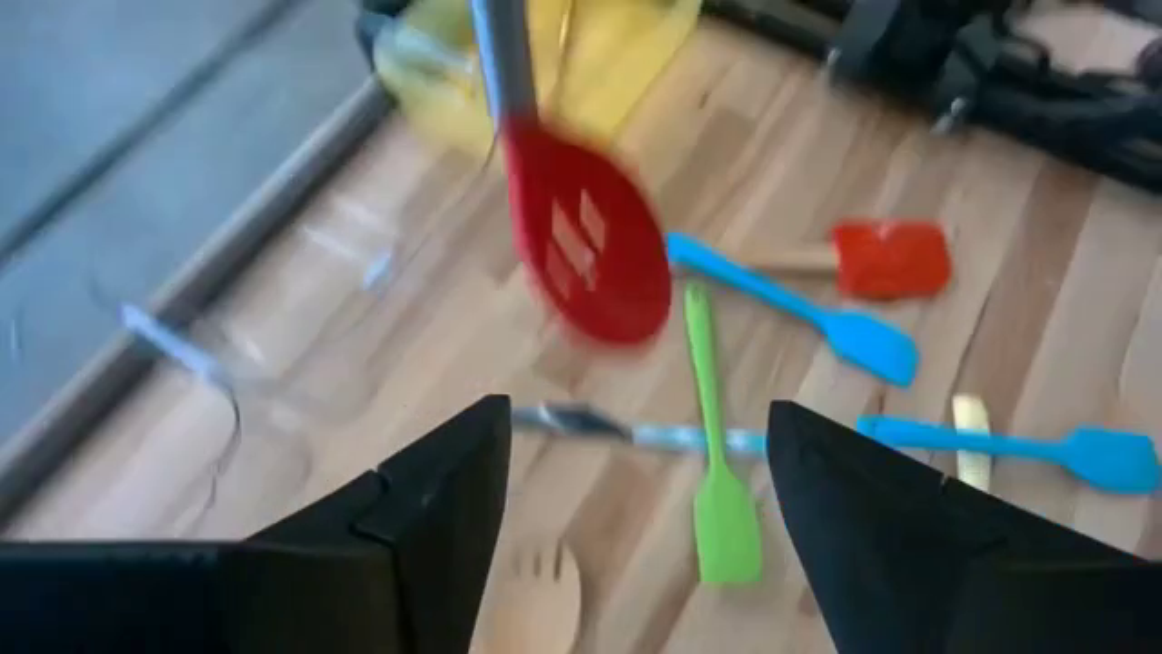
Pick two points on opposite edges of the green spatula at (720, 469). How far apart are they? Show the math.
Actual size ≈ 20.6 cm
Opposite edges: (699, 283), (733, 583)
Apparent size = √((733 − 699)² + (583 − 283)²) = 302 px
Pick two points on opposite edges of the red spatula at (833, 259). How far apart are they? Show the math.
Actual size ≈ 15.5 cm
Opposite edges: (741, 259), (948, 259)
Apparent size = 948 − 741 = 207 px
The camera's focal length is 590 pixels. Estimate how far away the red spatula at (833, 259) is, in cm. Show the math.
Depth = focal length × actual size / apparent size = 590 × 15.5 / 207 = 44.2 cm
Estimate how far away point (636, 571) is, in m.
0.369
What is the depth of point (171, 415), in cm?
41.8
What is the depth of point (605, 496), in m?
0.387
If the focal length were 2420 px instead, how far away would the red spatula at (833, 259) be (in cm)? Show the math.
Depth = focal length × actual size / apparent size = 2420 × 15.5 / 207 = 181.2 cm
